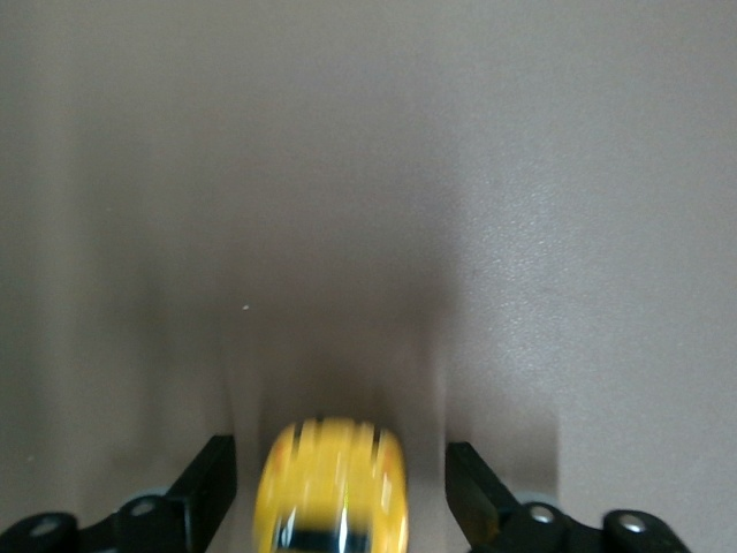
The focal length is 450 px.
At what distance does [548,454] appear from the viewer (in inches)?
5.41

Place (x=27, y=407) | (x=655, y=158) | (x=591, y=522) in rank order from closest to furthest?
(x=591, y=522) < (x=655, y=158) < (x=27, y=407)

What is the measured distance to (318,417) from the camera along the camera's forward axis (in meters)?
0.143

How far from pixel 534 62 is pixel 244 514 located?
0.170 meters

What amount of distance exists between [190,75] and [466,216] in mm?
98

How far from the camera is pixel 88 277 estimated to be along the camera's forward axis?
14.7cm

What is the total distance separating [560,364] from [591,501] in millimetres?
44

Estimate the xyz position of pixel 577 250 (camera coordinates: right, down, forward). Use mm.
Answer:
(62, -9, 134)

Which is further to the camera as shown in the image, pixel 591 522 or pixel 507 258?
pixel 507 258

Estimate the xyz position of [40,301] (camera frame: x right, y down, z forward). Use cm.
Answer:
(-11.2, 0.7, 14.9)

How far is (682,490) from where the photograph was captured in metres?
0.135

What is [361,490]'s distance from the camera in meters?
0.117

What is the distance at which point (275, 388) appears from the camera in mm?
144

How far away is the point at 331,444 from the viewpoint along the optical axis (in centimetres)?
12.6

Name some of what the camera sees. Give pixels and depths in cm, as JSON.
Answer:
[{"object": "yellow beetle car", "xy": [332, 490], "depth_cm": 11.6}]

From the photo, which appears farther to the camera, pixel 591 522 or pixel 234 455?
pixel 234 455

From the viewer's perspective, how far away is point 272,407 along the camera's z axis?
144 millimetres
